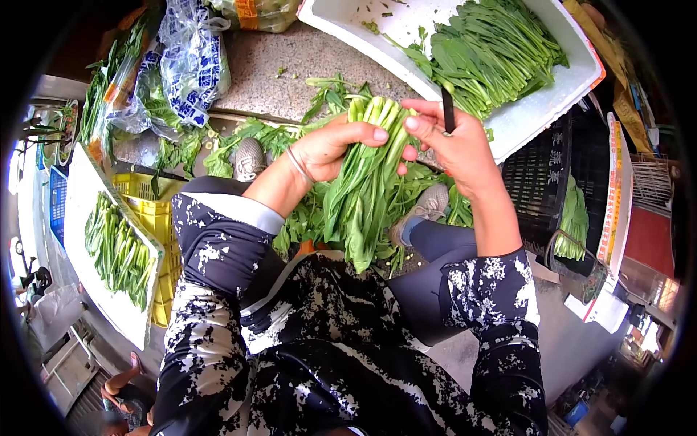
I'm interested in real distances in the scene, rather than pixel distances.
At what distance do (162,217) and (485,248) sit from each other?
63.6cm

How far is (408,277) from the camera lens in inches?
16.75

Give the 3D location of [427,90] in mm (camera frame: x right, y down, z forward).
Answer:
(155, -275, 368)

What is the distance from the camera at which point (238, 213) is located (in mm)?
228

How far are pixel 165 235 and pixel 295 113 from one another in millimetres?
457

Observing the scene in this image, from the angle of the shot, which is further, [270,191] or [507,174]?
[507,174]

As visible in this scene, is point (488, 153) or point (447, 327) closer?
point (488, 153)

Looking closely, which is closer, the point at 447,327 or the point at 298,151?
the point at 298,151

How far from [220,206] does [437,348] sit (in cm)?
119.8

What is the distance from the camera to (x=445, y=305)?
337 millimetres

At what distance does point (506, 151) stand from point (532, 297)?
327 millimetres

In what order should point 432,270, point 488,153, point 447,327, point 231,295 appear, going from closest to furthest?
point 488,153
point 231,295
point 447,327
point 432,270

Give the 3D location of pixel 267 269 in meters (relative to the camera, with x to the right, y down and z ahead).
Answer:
(-0.134, 0.067, 0.340)

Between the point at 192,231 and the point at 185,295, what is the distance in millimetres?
88

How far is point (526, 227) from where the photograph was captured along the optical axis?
1.490 feet

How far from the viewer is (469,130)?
187 mm

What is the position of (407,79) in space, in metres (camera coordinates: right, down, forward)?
(0.115, -0.298, 0.366)

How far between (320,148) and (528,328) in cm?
34.1

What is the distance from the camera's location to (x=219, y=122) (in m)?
0.61

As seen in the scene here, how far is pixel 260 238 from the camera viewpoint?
0.24m

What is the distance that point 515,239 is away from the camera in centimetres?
20.4

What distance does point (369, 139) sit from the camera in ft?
0.66

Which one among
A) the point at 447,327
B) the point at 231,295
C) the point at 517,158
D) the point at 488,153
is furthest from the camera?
the point at 517,158
